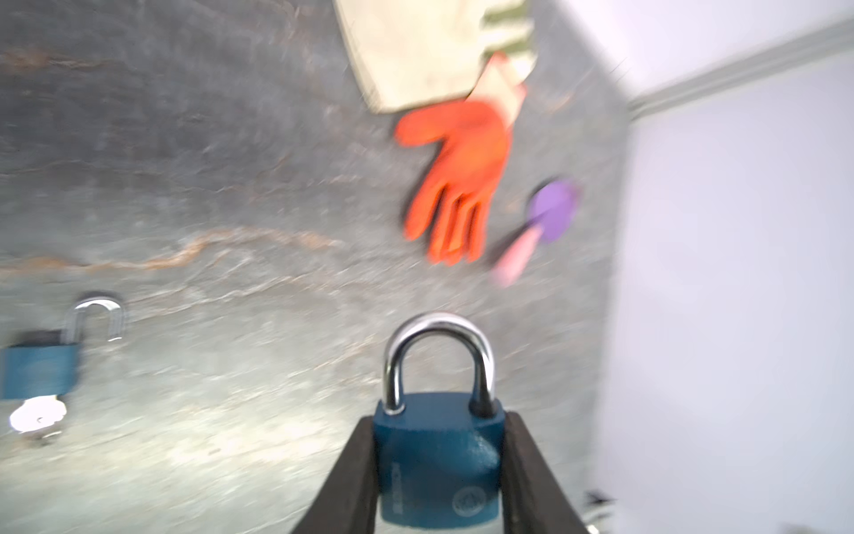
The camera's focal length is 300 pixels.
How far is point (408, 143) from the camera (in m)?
0.279
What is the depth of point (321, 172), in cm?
24.3
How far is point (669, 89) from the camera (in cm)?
56.9
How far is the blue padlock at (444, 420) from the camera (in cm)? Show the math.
Real span ≈ 3.6 cm
Endpoints: (373, 420), (504, 420)
Span in the image = 504 - 373 = 131 px
Depth = focal length · real span / span in the image = 300 · 3.6 / 131 = 8.2 cm
